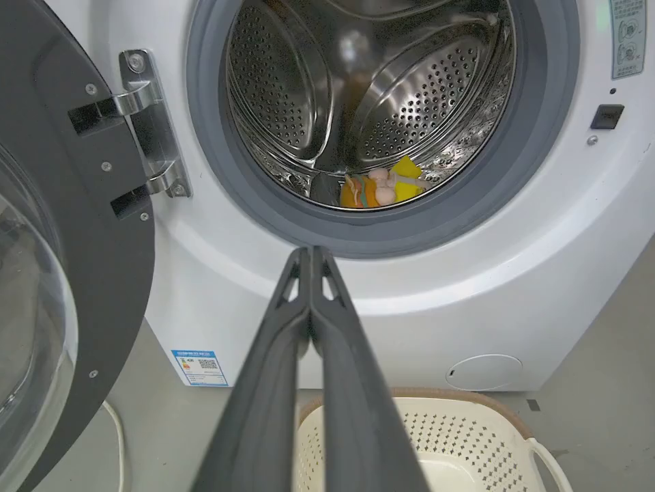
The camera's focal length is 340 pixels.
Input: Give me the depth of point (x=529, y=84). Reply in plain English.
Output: Seen from the camera, point (x=529, y=84) lies at a depth of 29.6 centimeters.
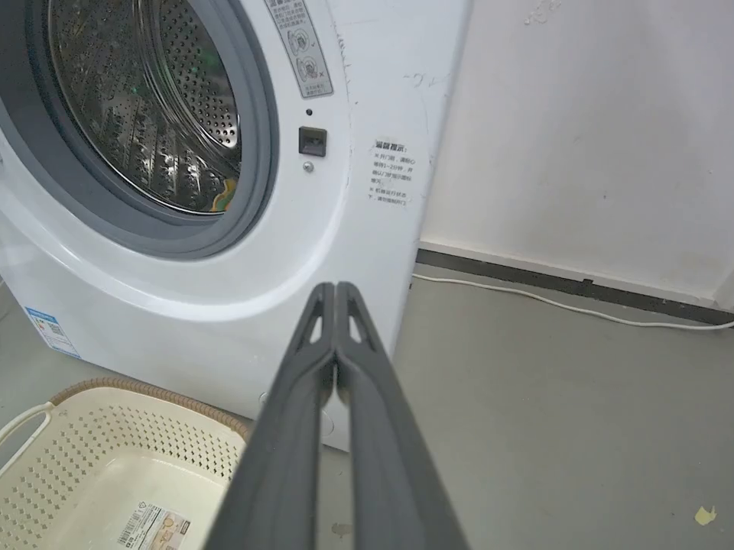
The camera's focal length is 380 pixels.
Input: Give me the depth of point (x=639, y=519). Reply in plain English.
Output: Seen from the camera, point (x=639, y=519) lies at a depth of 56.8 centimeters.
